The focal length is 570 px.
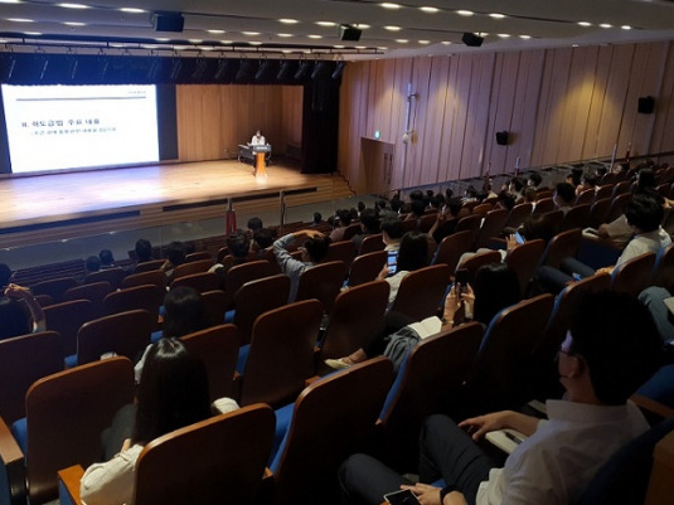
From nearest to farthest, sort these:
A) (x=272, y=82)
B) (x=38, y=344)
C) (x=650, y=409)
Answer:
(x=650, y=409)
(x=38, y=344)
(x=272, y=82)

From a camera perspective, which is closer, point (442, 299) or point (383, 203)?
point (442, 299)

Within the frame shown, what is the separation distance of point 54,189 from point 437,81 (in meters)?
9.31

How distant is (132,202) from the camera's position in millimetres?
12423

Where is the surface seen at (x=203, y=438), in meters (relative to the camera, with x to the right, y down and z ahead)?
(-0.40, 0.56, 1.73)

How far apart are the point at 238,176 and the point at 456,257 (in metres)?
11.6

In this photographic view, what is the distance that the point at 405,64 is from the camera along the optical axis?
14.6 m

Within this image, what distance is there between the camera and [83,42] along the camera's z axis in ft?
36.7

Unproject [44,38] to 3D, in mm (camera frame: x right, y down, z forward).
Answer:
(-5264, -3861, 10472)

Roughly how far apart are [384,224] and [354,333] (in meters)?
1.28

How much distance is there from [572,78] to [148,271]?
893cm

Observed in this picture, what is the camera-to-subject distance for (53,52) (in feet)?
37.6

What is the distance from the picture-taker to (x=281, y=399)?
3298 mm

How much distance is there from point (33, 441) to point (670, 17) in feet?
27.5

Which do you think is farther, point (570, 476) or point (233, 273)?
point (233, 273)

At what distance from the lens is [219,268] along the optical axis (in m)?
5.35

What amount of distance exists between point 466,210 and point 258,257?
8.72 feet

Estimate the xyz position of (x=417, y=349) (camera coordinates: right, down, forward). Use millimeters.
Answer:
(316, 379, 2240)

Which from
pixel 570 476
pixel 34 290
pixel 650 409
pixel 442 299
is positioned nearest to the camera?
pixel 570 476

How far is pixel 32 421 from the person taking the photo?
7.76ft

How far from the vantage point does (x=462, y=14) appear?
696cm

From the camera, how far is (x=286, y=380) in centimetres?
326

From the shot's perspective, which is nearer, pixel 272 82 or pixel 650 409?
pixel 650 409
